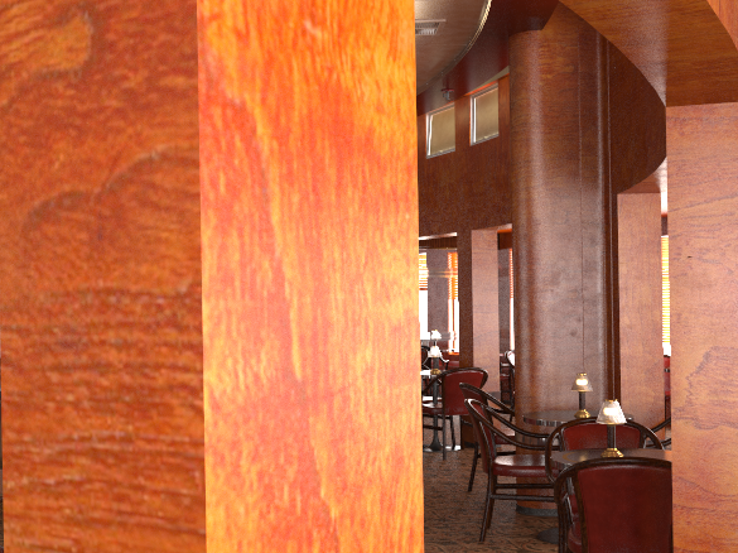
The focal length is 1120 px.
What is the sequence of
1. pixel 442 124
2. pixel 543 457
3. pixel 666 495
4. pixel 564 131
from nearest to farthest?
pixel 666 495
pixel 543 457
pixel 564 131
pixel 442 124

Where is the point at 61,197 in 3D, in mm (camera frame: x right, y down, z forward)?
(-280, -72, 1012)

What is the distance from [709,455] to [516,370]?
377 cm

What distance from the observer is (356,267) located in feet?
3.59

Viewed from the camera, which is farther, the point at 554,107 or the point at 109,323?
the point at 554,107

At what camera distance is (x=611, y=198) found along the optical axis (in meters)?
7.15

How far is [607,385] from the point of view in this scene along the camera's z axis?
7.26 meters

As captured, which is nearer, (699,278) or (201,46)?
(201,46)

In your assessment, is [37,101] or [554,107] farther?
[554,107]

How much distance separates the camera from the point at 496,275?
1062 cm

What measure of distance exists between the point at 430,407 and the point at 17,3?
9111 millimetres

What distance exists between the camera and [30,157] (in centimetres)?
104

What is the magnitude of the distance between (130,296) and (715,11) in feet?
6.25

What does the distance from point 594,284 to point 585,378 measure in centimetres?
89

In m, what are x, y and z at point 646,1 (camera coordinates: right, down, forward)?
(0.58, -0.57, 2.37)

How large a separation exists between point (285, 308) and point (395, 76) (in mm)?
303

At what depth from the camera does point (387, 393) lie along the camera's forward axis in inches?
44.8

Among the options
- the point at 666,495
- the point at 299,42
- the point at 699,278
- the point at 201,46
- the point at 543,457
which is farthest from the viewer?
the point at 543,457

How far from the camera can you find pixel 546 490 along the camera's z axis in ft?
23.9

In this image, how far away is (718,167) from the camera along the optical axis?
3.67m

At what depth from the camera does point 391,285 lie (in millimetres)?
1146

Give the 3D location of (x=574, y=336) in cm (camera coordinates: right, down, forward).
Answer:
(133, 39, 729)

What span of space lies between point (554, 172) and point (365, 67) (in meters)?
6.32
